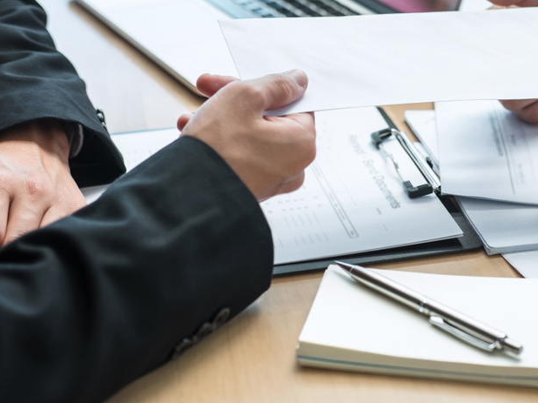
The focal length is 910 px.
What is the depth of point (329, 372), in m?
0.469
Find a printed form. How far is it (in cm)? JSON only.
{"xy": [335, 193], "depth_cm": 59.1}
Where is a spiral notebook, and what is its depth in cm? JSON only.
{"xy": [435, 352], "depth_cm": 46.6}
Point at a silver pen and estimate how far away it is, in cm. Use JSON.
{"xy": [437, 312], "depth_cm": 48.3}
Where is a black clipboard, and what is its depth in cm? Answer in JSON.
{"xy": [403, 250], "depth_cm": 54.6}
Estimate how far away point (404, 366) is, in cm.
46.5
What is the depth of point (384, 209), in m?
0.578
